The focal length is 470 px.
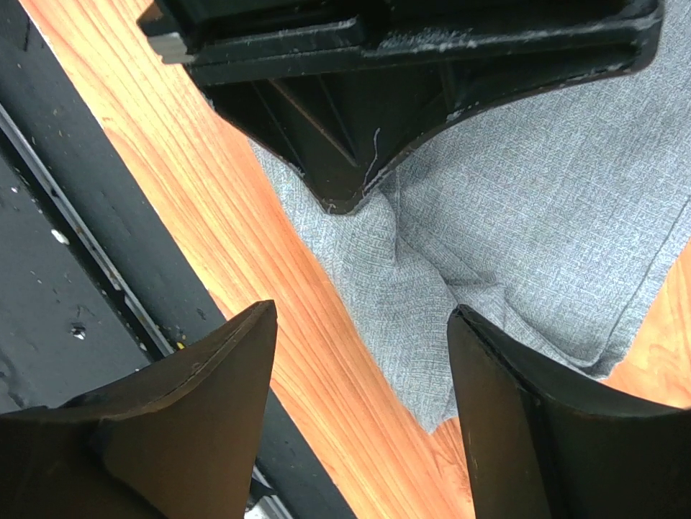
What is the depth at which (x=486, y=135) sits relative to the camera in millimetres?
196

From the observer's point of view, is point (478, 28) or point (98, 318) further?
point (98, 318)

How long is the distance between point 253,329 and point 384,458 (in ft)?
0.486

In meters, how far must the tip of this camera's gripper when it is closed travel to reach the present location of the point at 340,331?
0.070

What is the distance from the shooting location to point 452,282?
0.697 feet

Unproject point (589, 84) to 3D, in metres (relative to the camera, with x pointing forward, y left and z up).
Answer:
(0.191, -0.104, 0.074)

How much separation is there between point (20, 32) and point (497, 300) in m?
0.236

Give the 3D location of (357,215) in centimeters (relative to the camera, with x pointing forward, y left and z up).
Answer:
(17.7, -0.5, 1.7)

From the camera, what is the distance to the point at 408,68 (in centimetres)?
11.0

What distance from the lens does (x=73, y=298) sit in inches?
8.16

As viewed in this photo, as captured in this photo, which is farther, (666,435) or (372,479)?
(372,479)

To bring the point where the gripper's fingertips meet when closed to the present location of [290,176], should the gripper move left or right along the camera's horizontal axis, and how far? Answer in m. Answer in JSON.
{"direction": "left", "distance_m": 0.026}

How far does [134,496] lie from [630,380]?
241mm

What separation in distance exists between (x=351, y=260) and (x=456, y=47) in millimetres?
103

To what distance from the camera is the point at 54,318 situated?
0.209 meters

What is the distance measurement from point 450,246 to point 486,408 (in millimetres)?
118

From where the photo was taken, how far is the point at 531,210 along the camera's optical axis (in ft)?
0.673

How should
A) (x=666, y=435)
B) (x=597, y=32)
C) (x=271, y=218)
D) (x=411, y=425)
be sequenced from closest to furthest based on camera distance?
(x=666, y=435)
(x=597, y=32)
(x=271, y=218)
(x=411, y=425)

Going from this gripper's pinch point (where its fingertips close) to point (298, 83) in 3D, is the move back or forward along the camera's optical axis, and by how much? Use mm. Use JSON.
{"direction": "back", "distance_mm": 35}

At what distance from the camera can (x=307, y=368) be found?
221 millimetres

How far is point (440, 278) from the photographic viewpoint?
0.629 ft

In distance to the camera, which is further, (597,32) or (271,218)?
(271,218)

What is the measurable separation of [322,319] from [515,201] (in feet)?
0.334

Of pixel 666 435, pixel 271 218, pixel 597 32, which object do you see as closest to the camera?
pixel 666 435

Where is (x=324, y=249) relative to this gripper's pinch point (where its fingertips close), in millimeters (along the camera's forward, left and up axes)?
(35, 13, 21)

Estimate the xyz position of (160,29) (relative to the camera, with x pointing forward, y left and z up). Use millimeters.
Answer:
(94, 37, 46)

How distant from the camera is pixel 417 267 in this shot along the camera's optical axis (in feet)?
0.605
